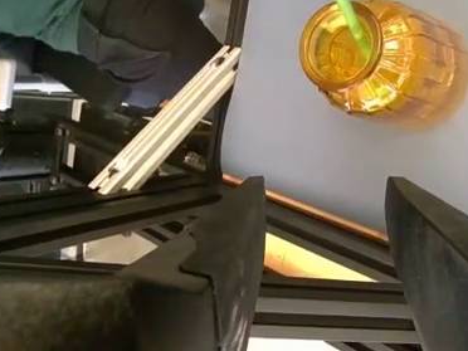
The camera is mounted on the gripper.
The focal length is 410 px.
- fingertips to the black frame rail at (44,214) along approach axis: 9.4cm.
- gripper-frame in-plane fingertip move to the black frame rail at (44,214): Left 14.5cm; down 6.7cm.
